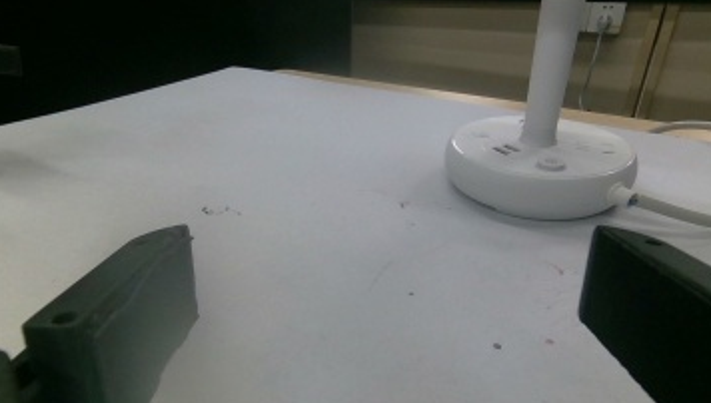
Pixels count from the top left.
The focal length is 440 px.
how far the surface at (650,160) from the surface at (672,374)
I need it in mm.
roughly 316 mm

What's the camera depth reading for the surface at (700,394), in mm?
Close to 64 mm.

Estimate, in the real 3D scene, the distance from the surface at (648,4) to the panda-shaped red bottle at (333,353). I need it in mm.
I can't answer that: there isn't a panda-shaped red bottle in the photo.

